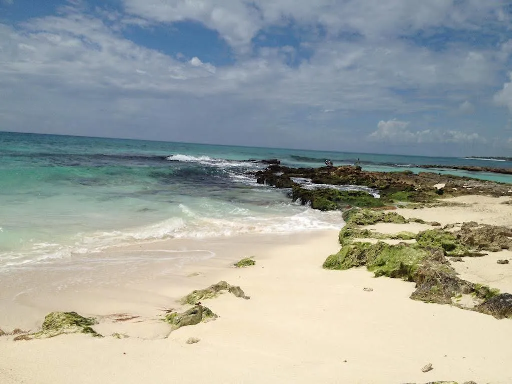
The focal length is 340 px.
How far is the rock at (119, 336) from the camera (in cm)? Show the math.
Edges: (111, 335), (129, 337)
Actual span ≈ 23.2 cm
Span in pixels = √((129 − 111)² + (337 − 335)²) = 18 px
Distance from the camera = focal length × actual span ÷ span in pixels = 340 × 23.2 ÷ 18 = 438.2 cm
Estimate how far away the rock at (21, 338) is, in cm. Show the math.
Edges: (13, 339), (31, 338)
Actual span ≈ 22.4 cm
Span in pixels = √((31 − 13)² + (339 − 338)²) = 18 px
Distance from the camera = focal length × actual span ÷ span in pixels = 340 × 22.4 ÷ 18 = 423.1 cm
